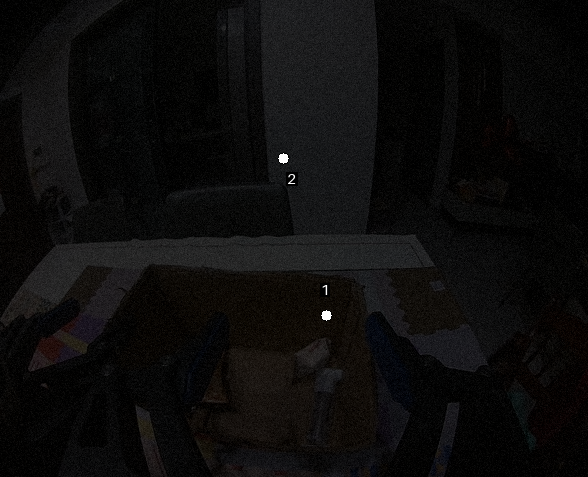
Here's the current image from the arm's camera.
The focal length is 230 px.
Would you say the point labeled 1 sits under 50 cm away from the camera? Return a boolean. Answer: True
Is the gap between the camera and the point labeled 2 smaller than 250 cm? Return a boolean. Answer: True
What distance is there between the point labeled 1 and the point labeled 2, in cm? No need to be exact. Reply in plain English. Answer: The distance is about 110 cm.
